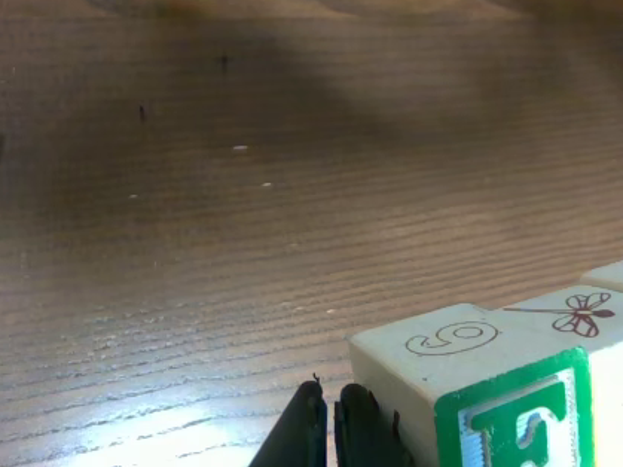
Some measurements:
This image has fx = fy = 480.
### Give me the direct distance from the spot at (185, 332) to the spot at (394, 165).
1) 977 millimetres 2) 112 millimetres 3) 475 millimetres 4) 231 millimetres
2)

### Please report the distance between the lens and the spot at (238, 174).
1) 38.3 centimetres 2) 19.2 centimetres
2)

